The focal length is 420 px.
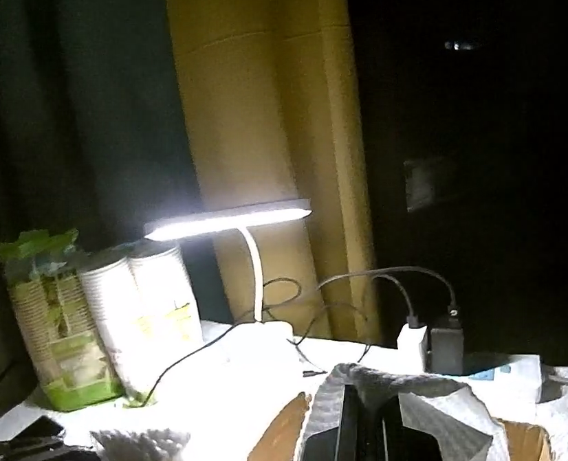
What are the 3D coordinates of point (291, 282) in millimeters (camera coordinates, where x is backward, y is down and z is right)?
(-721, 89, 13)

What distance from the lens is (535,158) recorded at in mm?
639

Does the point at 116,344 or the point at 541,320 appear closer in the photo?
the point at 116,344

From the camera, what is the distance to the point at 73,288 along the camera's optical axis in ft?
1.746

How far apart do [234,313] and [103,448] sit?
22.34 inches

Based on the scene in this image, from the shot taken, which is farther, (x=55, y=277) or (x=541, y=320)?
(x=541, y=320)

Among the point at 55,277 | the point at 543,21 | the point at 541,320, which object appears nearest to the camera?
the point at 55,277

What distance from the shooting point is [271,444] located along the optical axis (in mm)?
381

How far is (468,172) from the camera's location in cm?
67.1

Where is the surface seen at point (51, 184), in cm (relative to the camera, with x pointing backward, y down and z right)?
(-71.7, -9.8, -44.7)

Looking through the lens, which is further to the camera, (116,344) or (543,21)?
(543,21)

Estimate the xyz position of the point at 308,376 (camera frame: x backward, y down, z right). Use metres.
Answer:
(-0.564, 0.202, 0.030)

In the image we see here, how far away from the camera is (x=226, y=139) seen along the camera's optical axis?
25.78 inches

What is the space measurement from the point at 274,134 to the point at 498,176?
384 millimetres

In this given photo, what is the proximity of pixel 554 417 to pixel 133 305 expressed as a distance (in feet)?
1.772

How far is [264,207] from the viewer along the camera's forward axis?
1.265 feet

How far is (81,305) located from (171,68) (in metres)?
0.418

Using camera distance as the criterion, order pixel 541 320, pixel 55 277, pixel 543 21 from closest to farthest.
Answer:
pixel 55 277
pixel 543 21
pixel 541 320

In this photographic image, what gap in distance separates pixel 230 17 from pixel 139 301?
43.6cm

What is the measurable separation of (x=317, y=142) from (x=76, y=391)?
0.532m

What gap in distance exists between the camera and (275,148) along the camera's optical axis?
66.2 cm

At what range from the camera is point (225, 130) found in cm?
65.0

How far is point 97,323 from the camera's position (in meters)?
0.529
